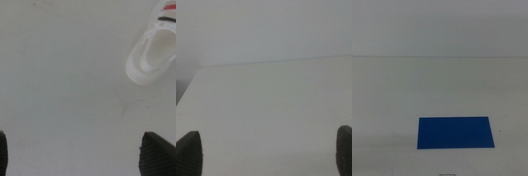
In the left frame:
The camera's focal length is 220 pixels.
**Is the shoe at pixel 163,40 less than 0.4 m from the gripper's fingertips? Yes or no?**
yes

